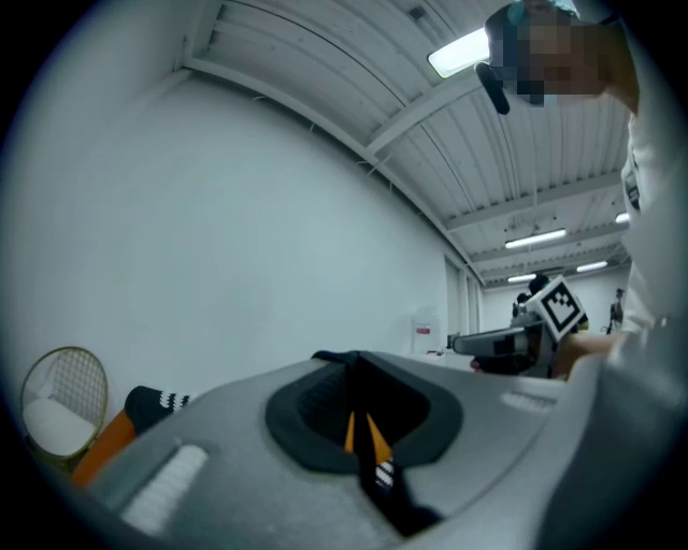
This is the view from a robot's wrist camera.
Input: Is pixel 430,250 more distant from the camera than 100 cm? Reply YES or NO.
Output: YES
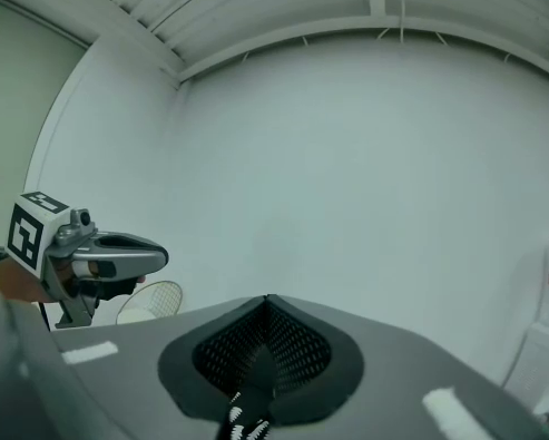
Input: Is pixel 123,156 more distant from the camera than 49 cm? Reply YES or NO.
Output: YES
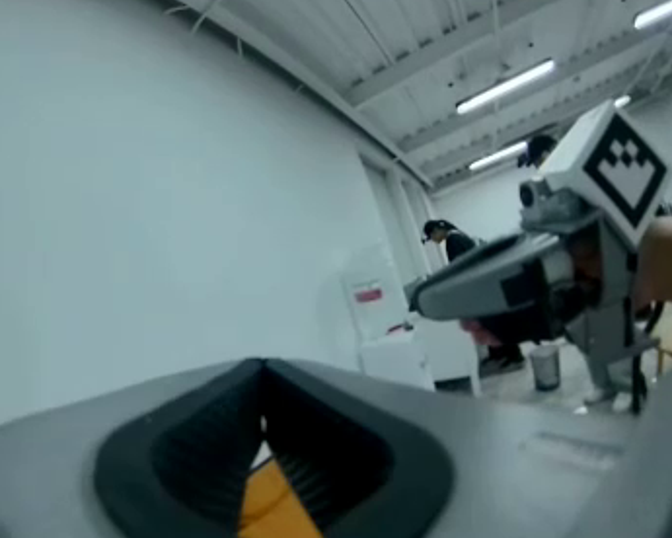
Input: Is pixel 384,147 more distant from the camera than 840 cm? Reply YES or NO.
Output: NO
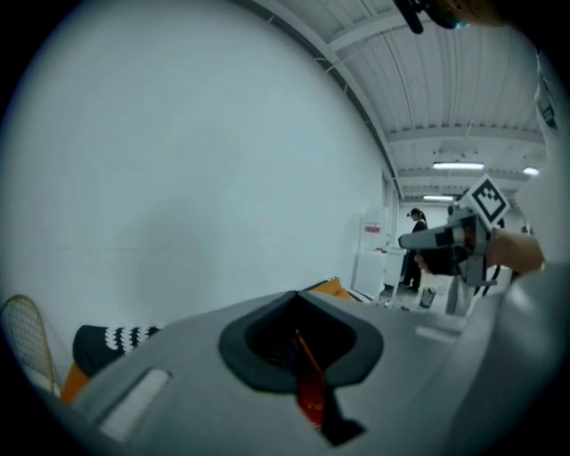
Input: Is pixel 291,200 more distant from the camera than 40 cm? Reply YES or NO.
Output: YES
